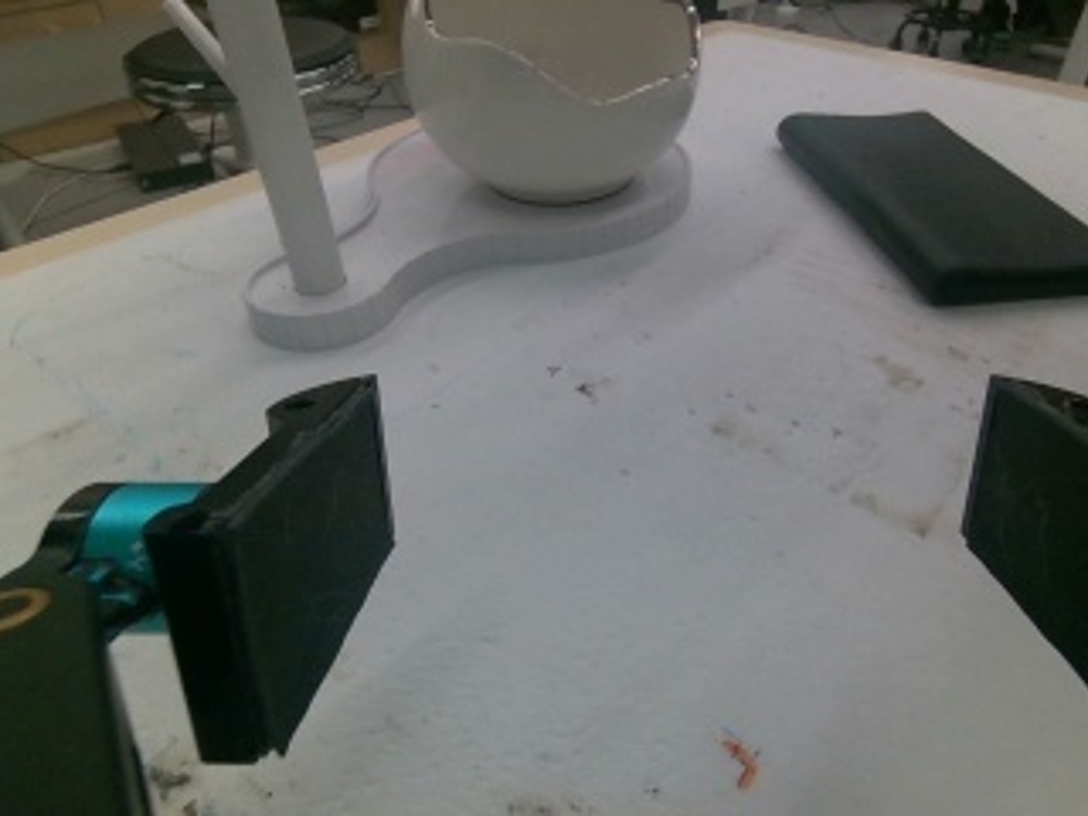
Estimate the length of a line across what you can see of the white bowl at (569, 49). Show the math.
Actual span ≈ 12.2 cm
Opposite edges: (413, 102), (691, 102)
Span in pixels = 691 − 413 = 278 px
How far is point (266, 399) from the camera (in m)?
0.26
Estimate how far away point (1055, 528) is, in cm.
8.6
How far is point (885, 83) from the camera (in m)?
0.55
